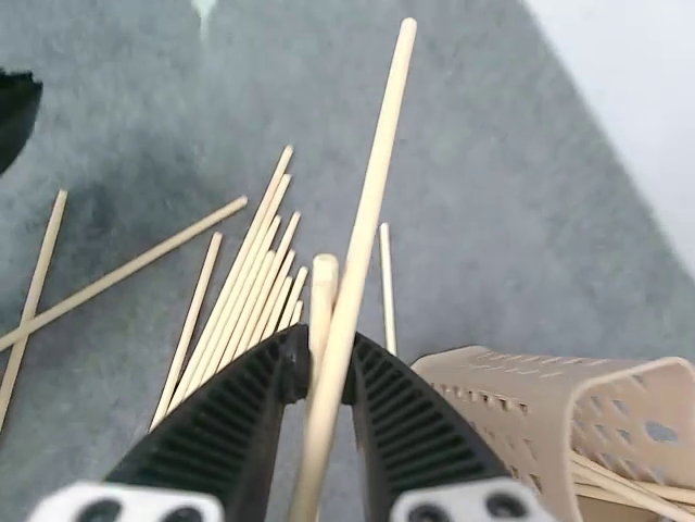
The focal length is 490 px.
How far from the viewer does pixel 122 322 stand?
0.30 m

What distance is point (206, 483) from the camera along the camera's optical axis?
82mm

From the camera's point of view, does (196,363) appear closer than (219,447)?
No

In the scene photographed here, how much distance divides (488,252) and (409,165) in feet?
0.30

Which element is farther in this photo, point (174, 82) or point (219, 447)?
point (174, 82)

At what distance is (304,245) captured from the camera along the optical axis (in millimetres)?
341

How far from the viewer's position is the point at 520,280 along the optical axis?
396mm

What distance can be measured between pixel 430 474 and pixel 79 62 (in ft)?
1.13

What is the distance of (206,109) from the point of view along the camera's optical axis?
1.124 ft

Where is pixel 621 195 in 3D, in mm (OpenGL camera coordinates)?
(240, 54, -427)

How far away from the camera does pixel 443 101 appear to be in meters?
0.40

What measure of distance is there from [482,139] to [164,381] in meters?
0.30

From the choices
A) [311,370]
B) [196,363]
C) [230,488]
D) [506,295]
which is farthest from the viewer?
[506,295]

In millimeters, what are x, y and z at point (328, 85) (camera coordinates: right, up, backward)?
(-11, 130, -373)

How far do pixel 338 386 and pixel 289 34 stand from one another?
0.32m

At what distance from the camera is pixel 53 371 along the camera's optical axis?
0.934 feet

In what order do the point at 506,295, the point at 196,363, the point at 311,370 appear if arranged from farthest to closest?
the point at 506,295
the point at 196,363
the point at 311,370

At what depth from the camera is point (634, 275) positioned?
430 mm

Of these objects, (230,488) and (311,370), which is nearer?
(230,488)

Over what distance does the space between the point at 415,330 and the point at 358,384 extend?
0.834ft

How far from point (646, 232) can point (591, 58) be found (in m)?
0.16

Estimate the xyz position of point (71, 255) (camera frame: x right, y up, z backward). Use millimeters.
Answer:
(-163, 2, -297)

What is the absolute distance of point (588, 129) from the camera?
1.388 feet
